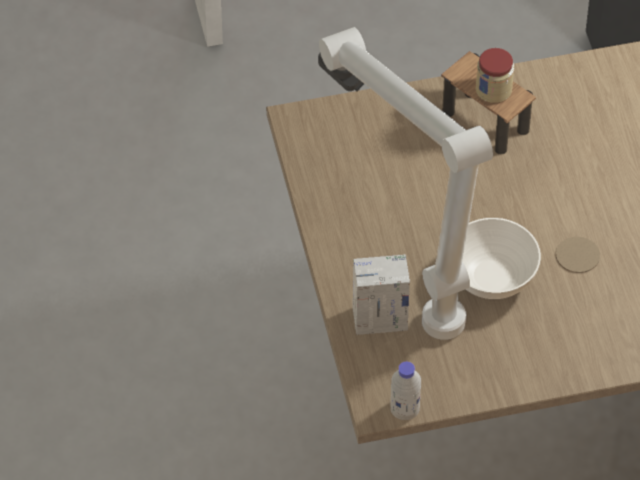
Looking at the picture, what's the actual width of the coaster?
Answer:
I'd put it at 0.09 metres.
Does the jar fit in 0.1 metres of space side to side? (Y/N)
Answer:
Y
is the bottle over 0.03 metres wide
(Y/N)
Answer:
Y
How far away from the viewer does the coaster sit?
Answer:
Its depth is about 5.54 metres.
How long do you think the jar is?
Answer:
I'd guess 0.11 metres.
